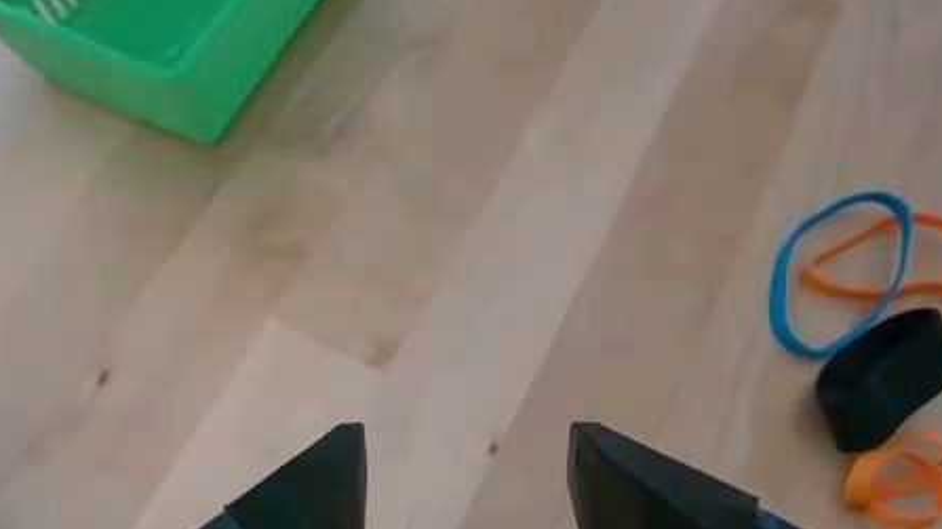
Pointing the TCP at the green basket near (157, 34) means moving it in the image up.
The lateral shift required before the jaws line up with the green basket is 5 in to the left.
Lining up the fingers on the orange strip near (938, 222) means moving them 8 in to the right and 0 in up.
Ignoring sideways offset, the green basket is ahead of the fingertips along the gripper's pointing direction by 9 in.
As far as I can tell, the orange strip near (938, 222) is 10 in from the camera.
